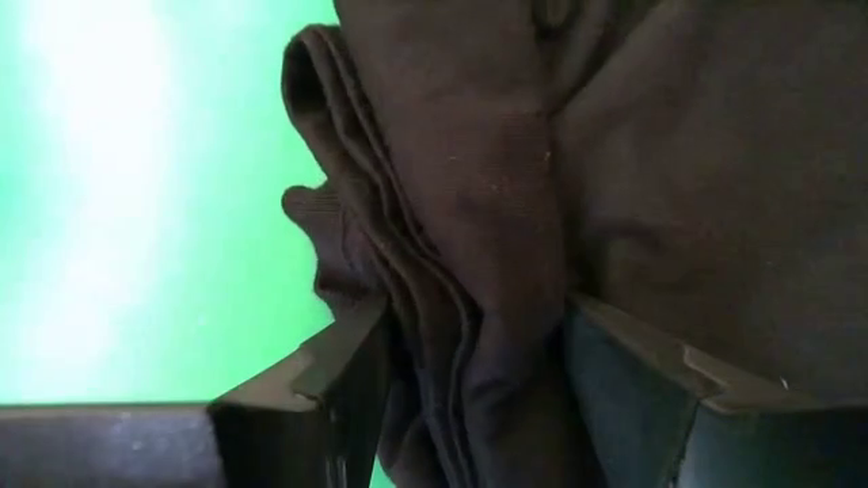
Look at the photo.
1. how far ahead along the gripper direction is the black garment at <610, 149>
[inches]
Still 0.9 in.
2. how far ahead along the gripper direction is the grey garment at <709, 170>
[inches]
Still 0.9 in.
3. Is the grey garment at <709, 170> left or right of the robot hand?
It's right for the grey garment at <709, 170>.
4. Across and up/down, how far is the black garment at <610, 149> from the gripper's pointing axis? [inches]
It's 1.5 in right and 1.5 in up.
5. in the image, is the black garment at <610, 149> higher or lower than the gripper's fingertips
In the image, the black garment at <610, 149> appears higher than the gripper's fingertips.
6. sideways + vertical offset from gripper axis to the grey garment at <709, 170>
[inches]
Move 2.5 in right and 1.3 in up.
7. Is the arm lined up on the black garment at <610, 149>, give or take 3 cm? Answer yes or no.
No
